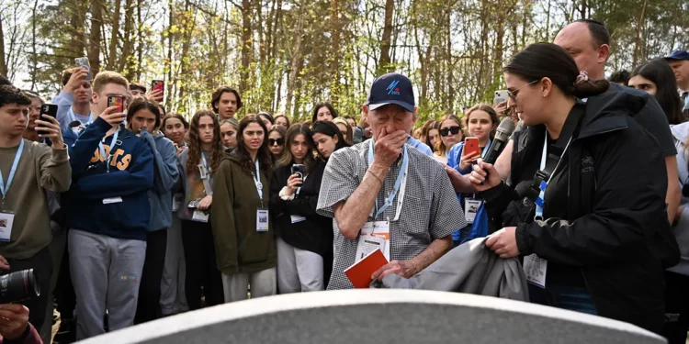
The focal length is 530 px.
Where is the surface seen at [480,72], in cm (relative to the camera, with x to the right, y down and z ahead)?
(428, -314, 1672)

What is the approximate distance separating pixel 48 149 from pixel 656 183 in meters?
4.28

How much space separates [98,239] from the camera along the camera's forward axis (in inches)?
177

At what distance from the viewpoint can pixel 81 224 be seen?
450 centimetres

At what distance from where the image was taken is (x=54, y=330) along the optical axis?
18.4ft

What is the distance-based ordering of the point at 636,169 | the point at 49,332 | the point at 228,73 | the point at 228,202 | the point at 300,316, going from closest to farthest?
the point at 300,316 < the point at 636,169 < the point at 49,332 < the point at 228,202 < the point at 228,73

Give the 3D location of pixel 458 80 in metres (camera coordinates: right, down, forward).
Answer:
(3.66, -2.94, 17.05)

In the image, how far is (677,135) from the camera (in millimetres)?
3658

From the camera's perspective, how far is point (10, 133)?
410 centimetres

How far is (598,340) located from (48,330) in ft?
14.8

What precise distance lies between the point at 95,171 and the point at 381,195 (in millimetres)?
2957

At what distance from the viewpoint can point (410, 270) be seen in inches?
102

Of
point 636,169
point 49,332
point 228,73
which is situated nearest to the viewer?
point 636,169

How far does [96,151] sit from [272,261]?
192 centimetres

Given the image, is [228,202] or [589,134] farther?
[228,202]

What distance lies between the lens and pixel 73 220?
454cm

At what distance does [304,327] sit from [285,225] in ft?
14.2

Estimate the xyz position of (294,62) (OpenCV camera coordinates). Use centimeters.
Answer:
(-147, -321, 1565)

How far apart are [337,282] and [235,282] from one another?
2805mm

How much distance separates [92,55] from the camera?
547 inches

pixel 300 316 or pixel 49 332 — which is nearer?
pixel 300 316

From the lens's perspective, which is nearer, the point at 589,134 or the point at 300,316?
the point at 300,316

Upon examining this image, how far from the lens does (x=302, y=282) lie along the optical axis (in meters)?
5.14
